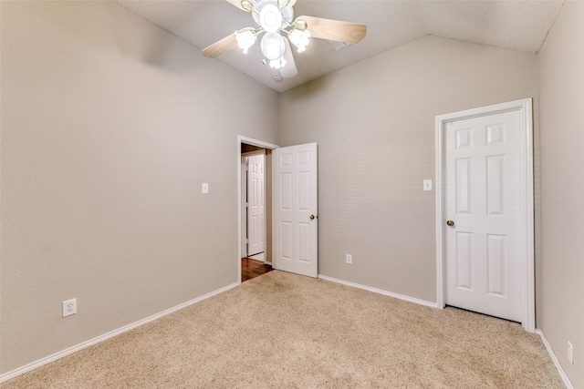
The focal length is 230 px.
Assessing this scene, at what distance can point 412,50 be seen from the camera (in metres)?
2.55

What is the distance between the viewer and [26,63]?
1592 mm

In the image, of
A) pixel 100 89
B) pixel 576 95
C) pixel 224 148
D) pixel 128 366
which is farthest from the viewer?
pixel 224 148

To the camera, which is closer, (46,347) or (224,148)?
(46,347)

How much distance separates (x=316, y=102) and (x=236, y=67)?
114 centimetres

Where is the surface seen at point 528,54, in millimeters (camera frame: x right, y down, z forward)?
(2005, -1190, 1988)

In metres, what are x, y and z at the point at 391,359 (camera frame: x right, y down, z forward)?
(0.71, 1.18, 1.67)

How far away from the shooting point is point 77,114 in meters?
1.80

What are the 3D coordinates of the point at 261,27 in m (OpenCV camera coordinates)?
(-0.19, -1.03, 1.46)

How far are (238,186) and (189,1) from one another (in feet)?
6.19

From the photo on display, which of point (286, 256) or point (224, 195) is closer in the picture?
point (224, 195)

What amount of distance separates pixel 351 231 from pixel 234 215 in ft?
5.00

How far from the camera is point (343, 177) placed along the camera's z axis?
3064 millimetres

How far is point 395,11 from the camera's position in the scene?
2.11 meters

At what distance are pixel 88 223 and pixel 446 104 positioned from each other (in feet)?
11.2

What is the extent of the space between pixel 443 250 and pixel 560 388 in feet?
3.88

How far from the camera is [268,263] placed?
156 inches

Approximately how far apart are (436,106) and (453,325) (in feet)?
6.92

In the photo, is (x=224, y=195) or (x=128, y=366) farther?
(x=224, y=195)

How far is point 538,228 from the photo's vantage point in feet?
6.39

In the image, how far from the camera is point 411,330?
79.7 inches

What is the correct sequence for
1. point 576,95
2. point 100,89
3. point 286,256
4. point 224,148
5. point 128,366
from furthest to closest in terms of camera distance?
point 286,256
point 224,148
point 100,89
point 128,366
point 576,95

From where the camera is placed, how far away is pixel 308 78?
10.9 ft
